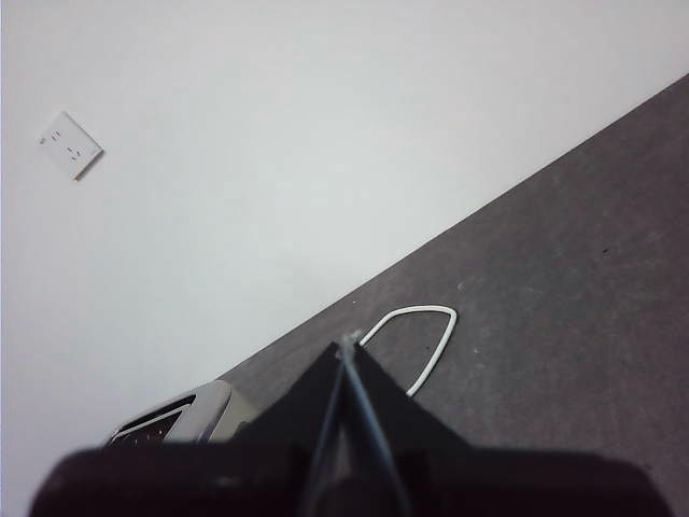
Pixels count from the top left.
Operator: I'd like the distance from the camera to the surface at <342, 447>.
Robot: 123 mm
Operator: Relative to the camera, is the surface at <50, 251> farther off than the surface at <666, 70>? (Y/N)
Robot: Y
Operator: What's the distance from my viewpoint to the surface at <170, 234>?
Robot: 869 mm
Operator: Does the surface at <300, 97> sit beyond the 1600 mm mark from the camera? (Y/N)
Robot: N
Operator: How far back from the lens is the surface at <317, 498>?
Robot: 86 mm
